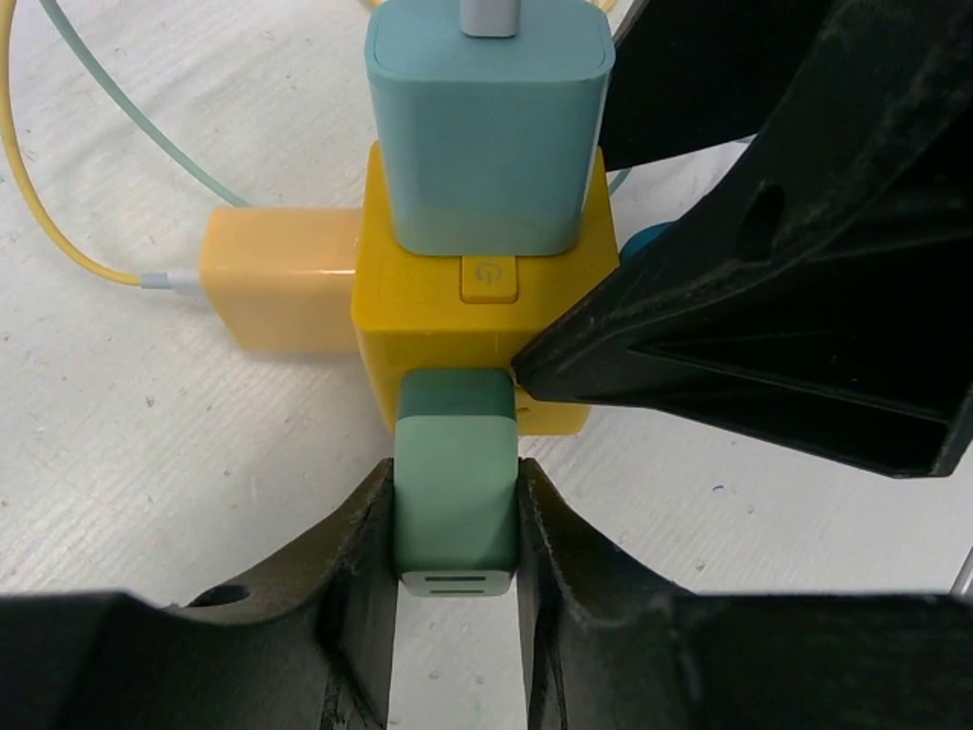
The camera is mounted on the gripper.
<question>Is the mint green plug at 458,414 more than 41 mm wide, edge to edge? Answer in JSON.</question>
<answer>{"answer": false}</answer>
